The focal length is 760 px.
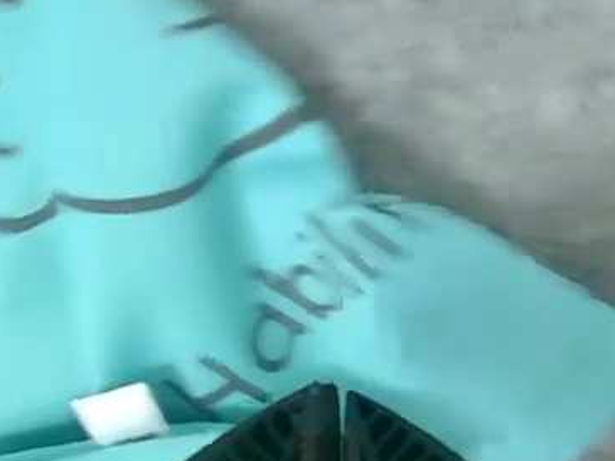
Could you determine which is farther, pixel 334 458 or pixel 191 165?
pixel 191 165

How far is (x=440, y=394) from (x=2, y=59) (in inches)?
4.05

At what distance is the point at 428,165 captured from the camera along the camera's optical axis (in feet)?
0.52

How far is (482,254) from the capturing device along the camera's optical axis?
0.480 ft

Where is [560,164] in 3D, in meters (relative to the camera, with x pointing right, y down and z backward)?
(0.053, -0.014, -0.156)

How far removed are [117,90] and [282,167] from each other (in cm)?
3.2

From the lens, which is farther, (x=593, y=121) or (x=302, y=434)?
(x=593, y=121)

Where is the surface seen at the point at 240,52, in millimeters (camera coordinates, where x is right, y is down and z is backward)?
(-12, -33, -148)

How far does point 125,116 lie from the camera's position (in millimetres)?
143

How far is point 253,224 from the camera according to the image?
0.15m

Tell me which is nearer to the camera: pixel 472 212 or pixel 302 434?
pixel 302 434

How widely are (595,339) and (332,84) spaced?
0.242 ft

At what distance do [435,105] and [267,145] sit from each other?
0.04 metres

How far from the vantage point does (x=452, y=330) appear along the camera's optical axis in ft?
0.48

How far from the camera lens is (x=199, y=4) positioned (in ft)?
0.49

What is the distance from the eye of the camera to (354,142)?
156 mm

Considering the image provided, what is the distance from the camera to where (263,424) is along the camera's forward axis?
0.378ft

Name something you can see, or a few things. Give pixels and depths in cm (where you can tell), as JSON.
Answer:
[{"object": "teal shirt", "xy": [39, 302]}, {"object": "small white tag", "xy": [118, 414], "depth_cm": 15.3}]
